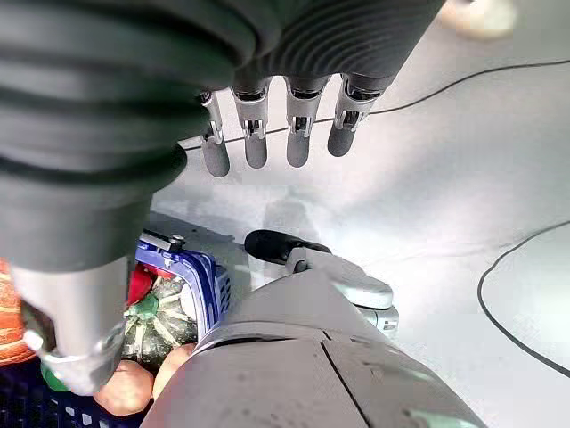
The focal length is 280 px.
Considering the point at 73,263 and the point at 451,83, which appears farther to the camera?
the point at 451,83

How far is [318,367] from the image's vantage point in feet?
0.289

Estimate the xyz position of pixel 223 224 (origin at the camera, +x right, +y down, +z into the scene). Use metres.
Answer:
(-0.109, -0.006, 0.635)

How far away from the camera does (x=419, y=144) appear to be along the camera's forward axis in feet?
1.881

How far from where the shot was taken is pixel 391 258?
598mm

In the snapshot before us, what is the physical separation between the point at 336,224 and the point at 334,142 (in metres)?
0.445

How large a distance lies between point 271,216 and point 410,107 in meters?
0.359

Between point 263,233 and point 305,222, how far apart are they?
103mm

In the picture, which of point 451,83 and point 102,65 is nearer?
point 102,65

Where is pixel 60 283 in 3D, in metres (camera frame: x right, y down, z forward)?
(-0.050, 0.013, 0.067)

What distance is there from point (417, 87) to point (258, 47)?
2.044 ft

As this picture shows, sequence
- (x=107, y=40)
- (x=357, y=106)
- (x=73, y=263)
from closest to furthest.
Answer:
(x=107, y=40) < (x=73, y=263) < (x=357, y=106)

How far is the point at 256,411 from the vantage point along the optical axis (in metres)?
0.069

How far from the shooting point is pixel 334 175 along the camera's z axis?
600 millimetres

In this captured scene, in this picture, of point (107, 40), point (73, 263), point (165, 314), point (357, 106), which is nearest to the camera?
point (107, 40)

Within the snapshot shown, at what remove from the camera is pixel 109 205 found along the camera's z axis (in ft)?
0.183

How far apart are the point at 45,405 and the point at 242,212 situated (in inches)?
18.20

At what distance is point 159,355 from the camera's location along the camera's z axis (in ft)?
1.605

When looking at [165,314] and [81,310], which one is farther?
[165,314]

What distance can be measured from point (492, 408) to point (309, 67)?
776 mm

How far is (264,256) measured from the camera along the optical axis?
56.9 cm

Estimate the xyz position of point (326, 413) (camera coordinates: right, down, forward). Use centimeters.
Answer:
(1.4, 4.6, 7.0)

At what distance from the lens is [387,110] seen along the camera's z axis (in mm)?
572
